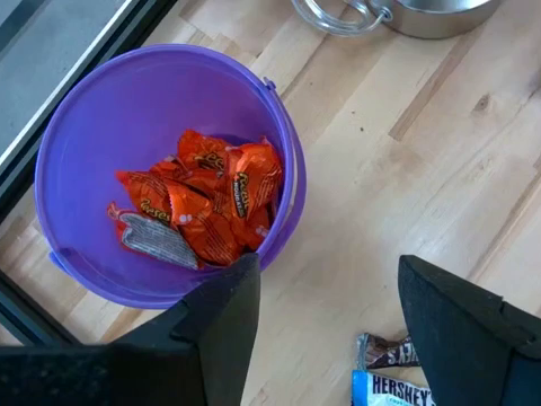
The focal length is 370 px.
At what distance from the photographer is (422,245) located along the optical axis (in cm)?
28.4

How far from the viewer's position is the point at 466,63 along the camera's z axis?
0.294m

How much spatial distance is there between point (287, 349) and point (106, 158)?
0.646 feet

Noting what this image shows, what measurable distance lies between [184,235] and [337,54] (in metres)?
0.199

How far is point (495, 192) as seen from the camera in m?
0.279

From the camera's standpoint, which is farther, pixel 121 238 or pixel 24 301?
pixel 24 301

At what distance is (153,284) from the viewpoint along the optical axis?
23.0 cm

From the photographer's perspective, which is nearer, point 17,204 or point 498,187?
point 498,187

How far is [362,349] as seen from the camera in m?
0.277

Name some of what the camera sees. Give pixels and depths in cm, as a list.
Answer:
- purple cup (160,169): 29.4 cm

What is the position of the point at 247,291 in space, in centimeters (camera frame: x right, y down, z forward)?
(-0.5, 2.1, 8.5)

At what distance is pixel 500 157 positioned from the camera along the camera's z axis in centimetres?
28.1

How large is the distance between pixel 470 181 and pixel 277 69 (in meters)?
0.187

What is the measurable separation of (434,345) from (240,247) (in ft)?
0.649

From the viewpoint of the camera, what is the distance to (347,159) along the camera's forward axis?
0.988 ft

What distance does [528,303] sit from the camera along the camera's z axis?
10.47 inches

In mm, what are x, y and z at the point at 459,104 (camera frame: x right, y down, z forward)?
(157, -82, 291)

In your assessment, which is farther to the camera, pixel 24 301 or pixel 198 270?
pixel 24 301
